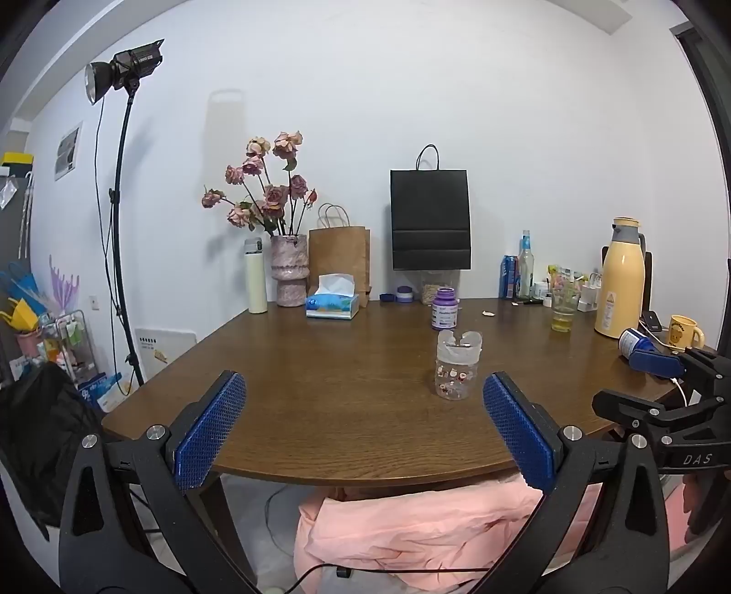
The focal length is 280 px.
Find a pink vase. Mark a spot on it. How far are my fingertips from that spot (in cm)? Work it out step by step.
Where the fingertips would meet: pixel (362, 364), depth ≈ 13.1 cm
Pink vase: pixel (290, 261), depth ≈ 87.0 cm
Forward = object depth - fingertip depth = 87.0 - 13.1 = 73.9 cm
Right of the fingertips ≈ -22.7 cm
Down from the fingertips ≈ -13.0 cm
Total distance = √(forward² + right² + down²) = √(73.9² + (-22.7)² + (-13.0)²) = 78.4 cm
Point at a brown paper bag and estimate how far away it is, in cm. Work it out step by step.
Pixel: (341, 248)
Edges: (309, 255), (369, 254)
Size in pixels = √((369 - 309)² + (255 - 254)²) = 60 px
Actual size ≈ 20.5 cm
Distance from the camera = focal length · actual size / size in pixels = 280 · 20.5 / 60 = 95.7 cm
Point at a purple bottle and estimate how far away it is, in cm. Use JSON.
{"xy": [445, 306], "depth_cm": 64.3}
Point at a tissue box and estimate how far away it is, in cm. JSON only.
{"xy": [320, 304], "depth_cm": 76.7}
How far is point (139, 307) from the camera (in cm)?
102.6
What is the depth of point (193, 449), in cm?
6.1
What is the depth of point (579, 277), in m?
0.854
